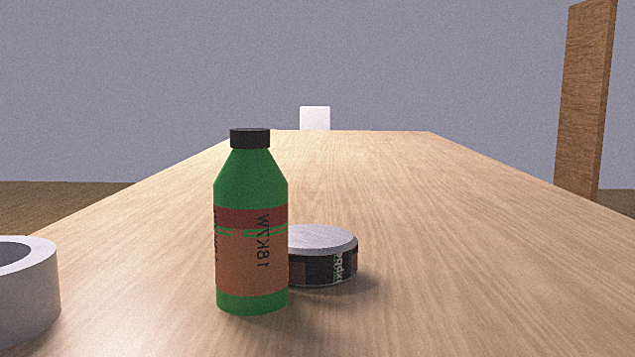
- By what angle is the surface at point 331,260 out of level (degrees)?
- Roughly 90°.
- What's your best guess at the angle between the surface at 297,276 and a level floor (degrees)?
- Roughly 90°.
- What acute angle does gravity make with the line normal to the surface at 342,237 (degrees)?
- Roughly 0°.
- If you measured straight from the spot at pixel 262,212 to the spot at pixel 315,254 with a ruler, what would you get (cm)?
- Roughly 7.4 cm.
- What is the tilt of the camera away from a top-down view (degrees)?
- Roughly 80°.
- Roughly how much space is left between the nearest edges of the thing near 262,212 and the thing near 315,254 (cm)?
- Roughly 0.5 cm.
